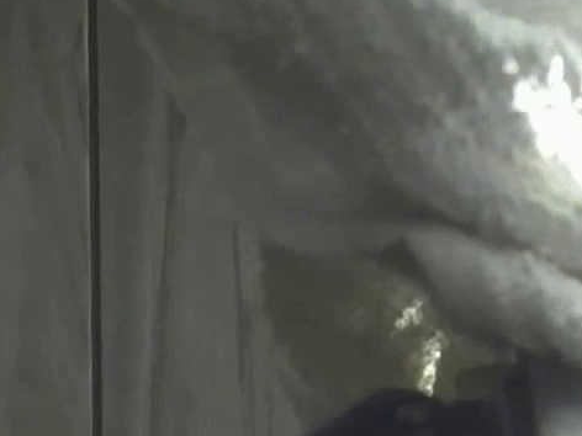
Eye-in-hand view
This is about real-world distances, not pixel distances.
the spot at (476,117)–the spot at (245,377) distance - 0.68 m
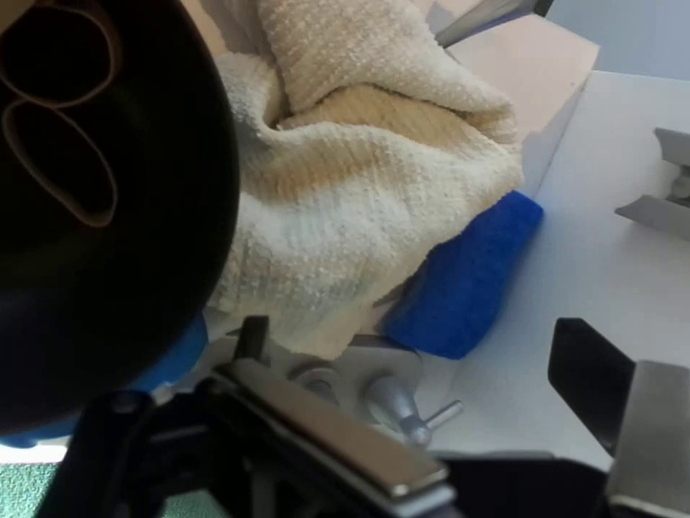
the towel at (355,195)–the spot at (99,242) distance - 0.10 m
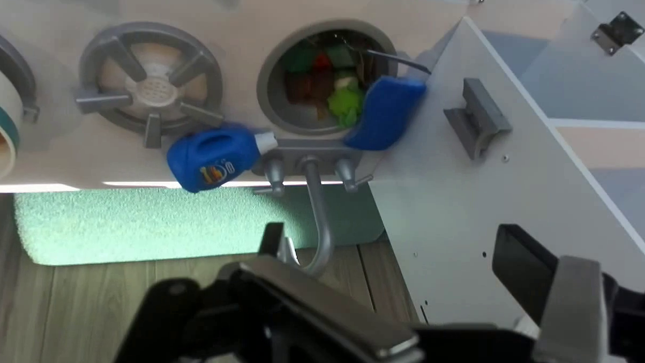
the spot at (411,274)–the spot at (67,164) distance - 0.43 m
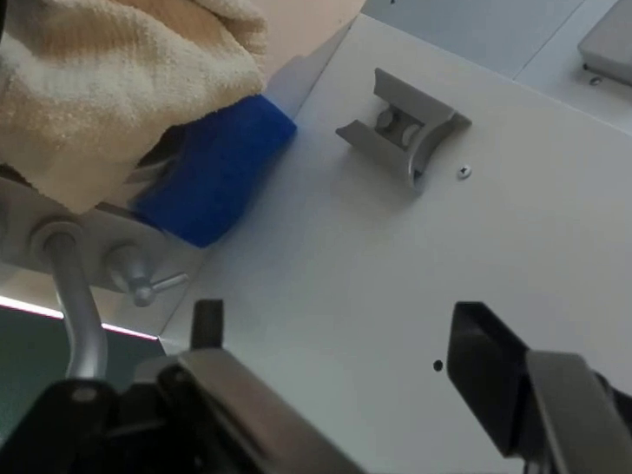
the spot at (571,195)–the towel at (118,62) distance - 0.22 m
